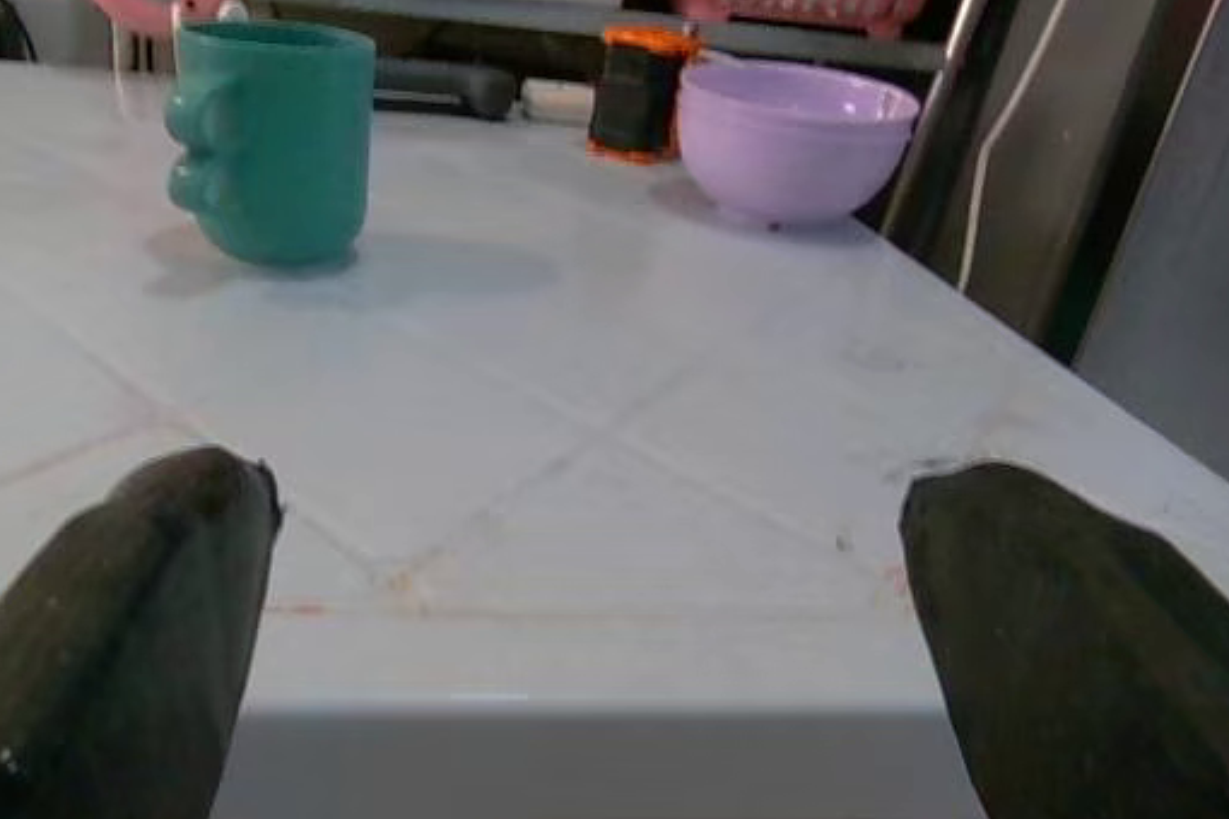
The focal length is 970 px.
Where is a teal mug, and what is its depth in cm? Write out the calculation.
Position in the image: (268, 114)
Opposite edges: (175, 138), (367, 148)
Size in pixels = sqrt((367 - 175)**2 + (148 - 138)**2) = 192 px
Actual size ~ 7.8 cm
Depth = focal length * actual size / size in pixels = 970 * 7.8 / 192 = 39.4 cm
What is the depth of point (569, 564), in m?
0.260
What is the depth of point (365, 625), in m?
0.229
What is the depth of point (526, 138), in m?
0.732
